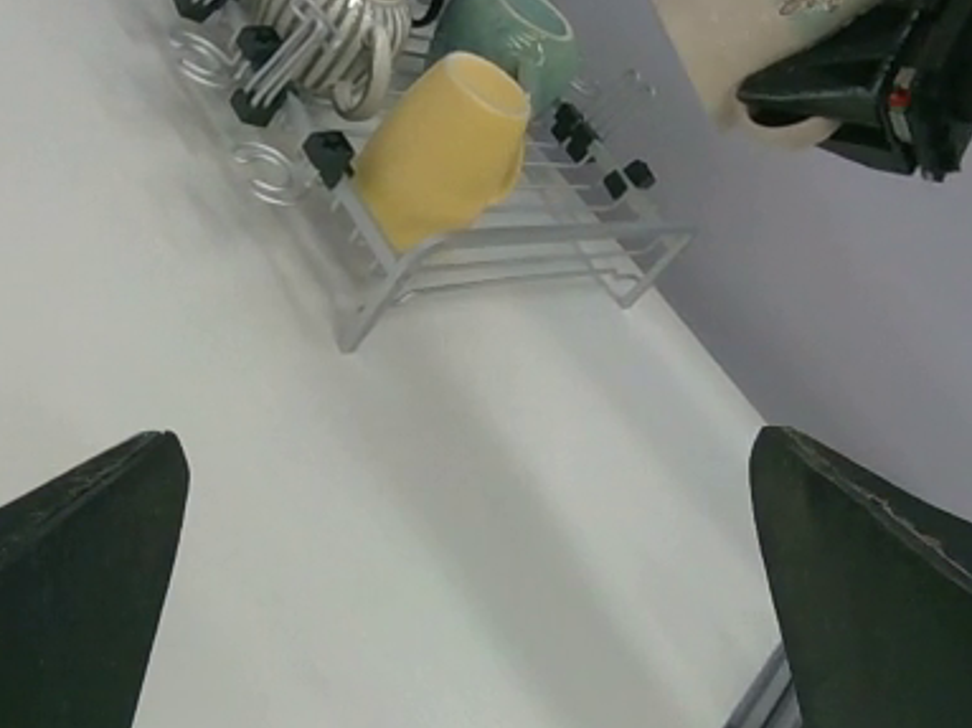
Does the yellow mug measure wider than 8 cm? Yes.
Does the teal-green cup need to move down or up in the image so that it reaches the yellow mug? Down.
